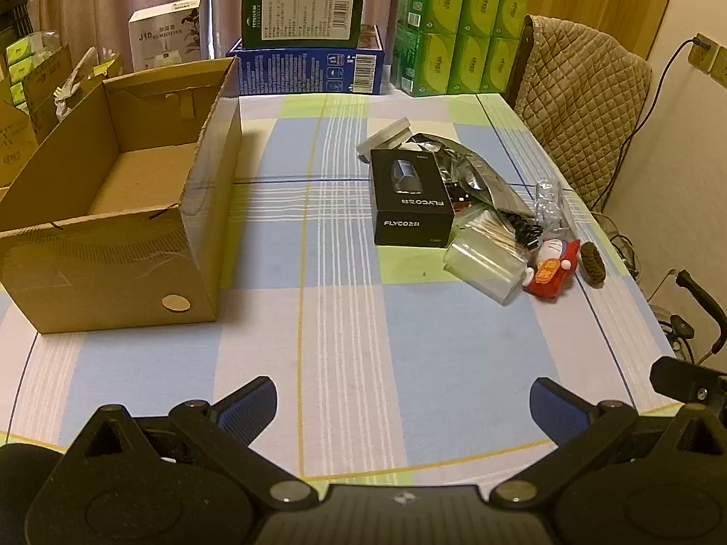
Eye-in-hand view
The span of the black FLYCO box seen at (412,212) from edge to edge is eight centimetres.
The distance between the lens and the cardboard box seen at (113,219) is twenty centimetres.
